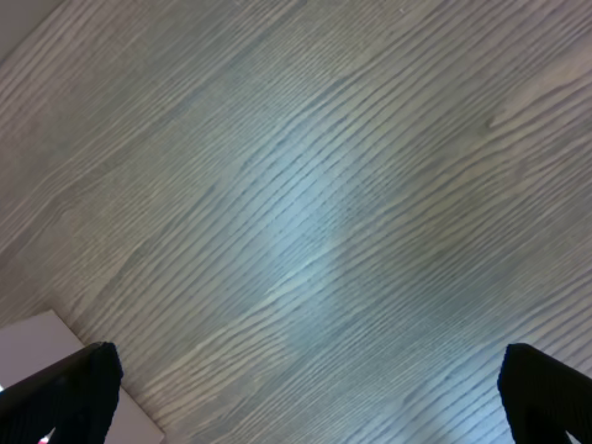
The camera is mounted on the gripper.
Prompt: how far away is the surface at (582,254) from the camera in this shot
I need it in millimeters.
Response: 361 mm

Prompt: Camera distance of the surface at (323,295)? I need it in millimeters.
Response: 399 mm

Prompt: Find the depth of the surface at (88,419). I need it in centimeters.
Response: 8.5 cm

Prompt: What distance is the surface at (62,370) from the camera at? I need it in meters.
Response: 0.077 m

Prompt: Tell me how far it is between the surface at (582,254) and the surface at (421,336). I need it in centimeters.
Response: 16.6 cm

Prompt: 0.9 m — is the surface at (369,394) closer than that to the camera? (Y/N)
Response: Y

